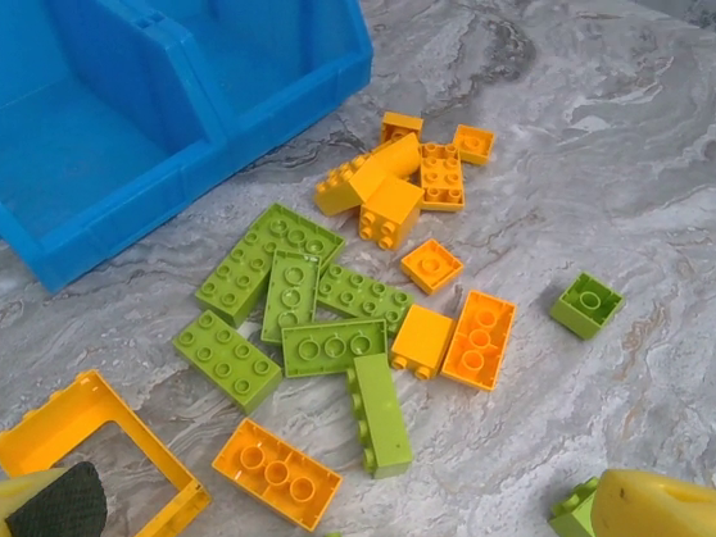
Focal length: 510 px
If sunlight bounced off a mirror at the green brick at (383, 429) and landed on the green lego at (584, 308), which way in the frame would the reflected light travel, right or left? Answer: right
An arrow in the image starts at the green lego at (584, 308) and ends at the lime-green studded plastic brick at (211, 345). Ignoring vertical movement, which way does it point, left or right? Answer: left
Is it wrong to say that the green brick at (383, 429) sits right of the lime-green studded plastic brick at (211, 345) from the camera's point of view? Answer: no
